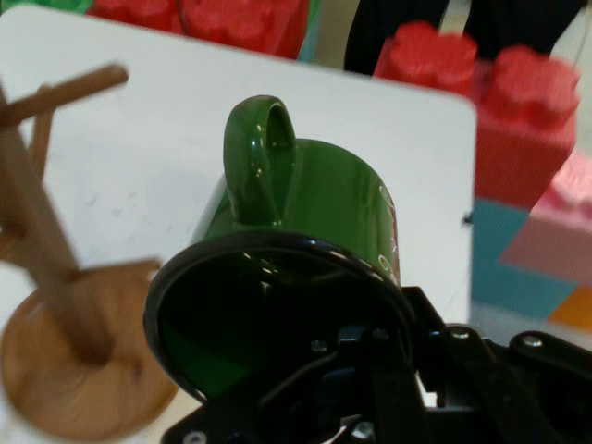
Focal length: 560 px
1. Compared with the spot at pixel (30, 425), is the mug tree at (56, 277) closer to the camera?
Yes.
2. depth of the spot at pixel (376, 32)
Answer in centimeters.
About 99.5 cm from the camera.
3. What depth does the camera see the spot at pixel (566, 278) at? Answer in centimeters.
The camera is 101.7 cm from the spot at pixel (566, 278).
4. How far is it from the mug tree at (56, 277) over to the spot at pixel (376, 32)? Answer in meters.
About 0.795 m.
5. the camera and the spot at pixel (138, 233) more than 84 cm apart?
No.
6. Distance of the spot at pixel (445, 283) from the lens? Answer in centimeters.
Around 54.3 cm.
